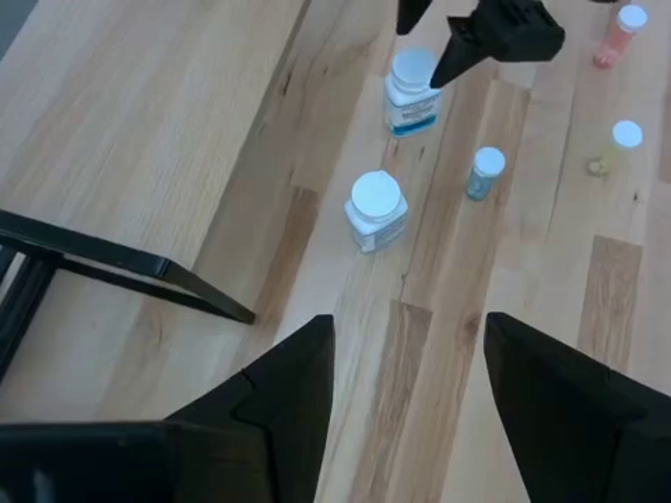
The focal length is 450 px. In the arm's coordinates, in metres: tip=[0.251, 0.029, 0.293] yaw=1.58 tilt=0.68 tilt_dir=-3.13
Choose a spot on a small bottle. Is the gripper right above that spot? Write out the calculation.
Small bottle: at (411, 98)
Going straight down, the gripper lands at: (381, 392)
Error right in the picture ≈ 0.028 m
Error up in the picture ≈ 0.252 m
Picture right, in the arm's axes = (cos(yaw), sin(yaw)) = (cos(1.58), sin(1.58)) = (-0.009, 1.000)
Picture up, in the arm's axes = (-sin(yaw), cos(yaw)) = (-1.000, -0.009)
Move = error right × picture right + error up × picture up = 0.028 × (-0.009, 1.000) + 0.252 × (-1.000, -0.009) = (-0.252, 0.026) m
Target = tip + move = (0.251, 0.029) + (-0.252, 0.026) = (-0.001, 0.055) m
Length of the move = √((-0.252)² + 0.026²) = 0.253 m
Lined up (within 0.02 m)? 0.253 ≥ 0.02, so no
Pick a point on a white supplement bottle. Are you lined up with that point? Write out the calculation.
White supplement bottle: at (378, 203)
Going straight down, the gripper lands at: (381, 392)
Error right in the picture ≈ -0.003 m
Error up in the picture ≈ 0.140 m
Picture right, in the arm's axes = (cos(yaw), sin(yaw)) = (cos(1.58), sin(1.58)) = (-0.009, 1.000)
Picture up, in the arm's axes = (-sin(yaw), cos(yaw)) = (-1.000, -0.009)
Move = error right × picture right + error up × picture up = -0.003 × (-0.009, 1.000) + 0.140 × (-1.000, -0.009) = (-0.140, -0.004) m
Target = tip + move = (0.251, 0.029) + (-0.140, -0.004) = (0.111, 0.025) m
Length of the move = √((-0.140)² + (-0.004)²) = 0.140 m
Lined up (within 0.02 m)? 0.140 ≥ 0.02, so no
